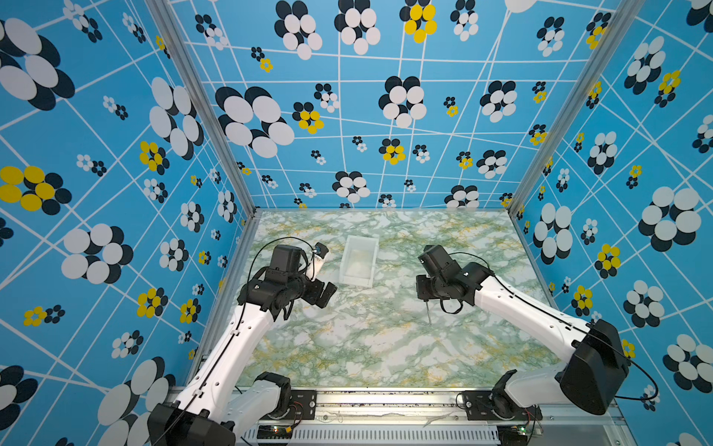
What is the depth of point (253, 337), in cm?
48.0
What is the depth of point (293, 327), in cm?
89.6
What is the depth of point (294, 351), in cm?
84.7
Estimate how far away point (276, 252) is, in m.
0.586
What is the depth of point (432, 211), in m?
1.221
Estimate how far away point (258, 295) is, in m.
0.522
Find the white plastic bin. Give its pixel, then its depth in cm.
(361, 251), 107.8 cm
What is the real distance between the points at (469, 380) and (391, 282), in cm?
38.3
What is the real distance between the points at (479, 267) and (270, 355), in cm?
66.4
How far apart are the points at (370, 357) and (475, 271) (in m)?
0.450
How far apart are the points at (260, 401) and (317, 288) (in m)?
0.262
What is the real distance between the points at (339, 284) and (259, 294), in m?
0.475
